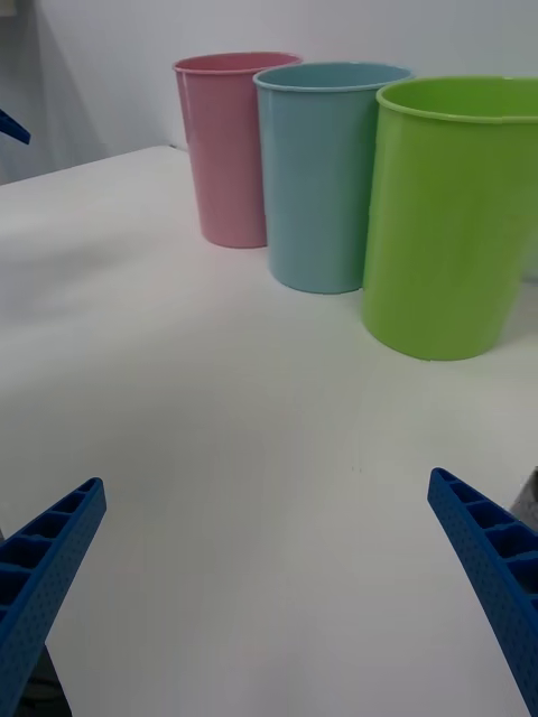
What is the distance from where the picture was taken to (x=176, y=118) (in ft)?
3.29

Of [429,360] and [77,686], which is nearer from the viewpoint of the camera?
[77,686]

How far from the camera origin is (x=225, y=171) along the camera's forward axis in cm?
56.4

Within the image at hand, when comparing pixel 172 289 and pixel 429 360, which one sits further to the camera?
pixel 172 289

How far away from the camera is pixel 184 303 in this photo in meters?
0.53

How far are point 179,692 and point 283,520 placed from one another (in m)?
0.12

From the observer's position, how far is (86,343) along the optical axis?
0.48 meters

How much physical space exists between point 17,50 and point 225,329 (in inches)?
65.72

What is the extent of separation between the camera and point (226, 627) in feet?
0.87

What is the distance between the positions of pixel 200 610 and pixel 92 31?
1.35 metres

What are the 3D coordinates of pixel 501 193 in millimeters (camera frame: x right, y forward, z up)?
(177, 325, 126)

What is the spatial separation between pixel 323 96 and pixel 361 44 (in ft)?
1.00

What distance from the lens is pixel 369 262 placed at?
0.44 metres

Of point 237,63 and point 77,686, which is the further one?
point 237,63

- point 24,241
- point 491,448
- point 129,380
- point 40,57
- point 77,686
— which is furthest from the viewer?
point 40,57

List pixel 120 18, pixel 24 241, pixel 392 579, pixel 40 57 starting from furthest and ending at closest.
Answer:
pixel 40 57 → pixel 120 18 → pixel 24 241 → pixel 392 579

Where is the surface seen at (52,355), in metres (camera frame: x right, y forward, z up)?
(-0.227, 0.469, 0.007)

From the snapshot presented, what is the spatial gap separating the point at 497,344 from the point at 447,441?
0.501 feet

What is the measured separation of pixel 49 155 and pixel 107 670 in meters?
1.95

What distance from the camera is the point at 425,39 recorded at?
21.23 inches

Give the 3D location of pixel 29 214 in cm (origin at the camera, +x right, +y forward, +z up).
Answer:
(-41.2, 76.7, 25.9)

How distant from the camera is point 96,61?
114.7 centimetres

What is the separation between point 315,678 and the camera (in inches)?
9.59
